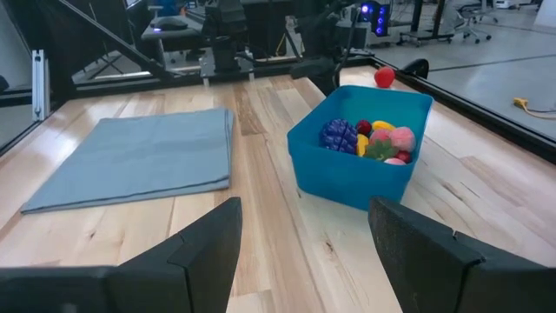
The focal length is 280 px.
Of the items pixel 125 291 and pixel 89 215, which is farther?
pixel 89 215

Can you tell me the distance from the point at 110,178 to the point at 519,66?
4.346 m

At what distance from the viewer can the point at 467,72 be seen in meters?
3.188

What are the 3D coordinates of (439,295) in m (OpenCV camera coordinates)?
(0.038, 0.033, 0.066)

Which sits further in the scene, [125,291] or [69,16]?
[69,16]

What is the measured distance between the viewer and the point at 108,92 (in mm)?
633

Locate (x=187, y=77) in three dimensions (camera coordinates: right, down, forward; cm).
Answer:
(-21.4, -18.7, 65.7)

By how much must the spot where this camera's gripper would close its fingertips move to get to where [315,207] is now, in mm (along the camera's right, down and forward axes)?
(29, 34, 189)

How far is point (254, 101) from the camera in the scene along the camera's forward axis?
0.560 meters

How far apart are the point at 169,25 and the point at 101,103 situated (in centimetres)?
52.9

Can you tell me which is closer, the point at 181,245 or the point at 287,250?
the point at 181,245

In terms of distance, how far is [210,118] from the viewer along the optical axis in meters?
0.486

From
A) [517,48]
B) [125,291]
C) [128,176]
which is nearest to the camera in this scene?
[125,291]

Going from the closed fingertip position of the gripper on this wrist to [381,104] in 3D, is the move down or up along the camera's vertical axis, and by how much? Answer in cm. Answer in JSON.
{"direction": "up", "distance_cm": 9.4}

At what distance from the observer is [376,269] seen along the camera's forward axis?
233mm

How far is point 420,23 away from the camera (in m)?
4.255

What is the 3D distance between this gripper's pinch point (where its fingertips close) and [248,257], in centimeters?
16.0

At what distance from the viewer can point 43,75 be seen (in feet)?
1.818

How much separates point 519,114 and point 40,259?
9.933ft

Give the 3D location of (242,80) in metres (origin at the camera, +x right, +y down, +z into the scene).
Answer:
(-0.086, -0.186, 0.677)

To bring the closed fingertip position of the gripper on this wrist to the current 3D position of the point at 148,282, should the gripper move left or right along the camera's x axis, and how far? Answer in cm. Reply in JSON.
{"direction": "left", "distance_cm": 3.1}

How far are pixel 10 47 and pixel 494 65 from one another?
17.902 feet

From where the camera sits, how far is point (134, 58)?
0.614 meters

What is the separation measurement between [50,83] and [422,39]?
473.5 cm

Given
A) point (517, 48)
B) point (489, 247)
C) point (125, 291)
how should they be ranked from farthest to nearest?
1. point (517, 48)
2. point (489, 247)
3. point (125, 291)

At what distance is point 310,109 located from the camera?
51.4 centimetres

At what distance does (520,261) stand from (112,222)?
12.88 inches
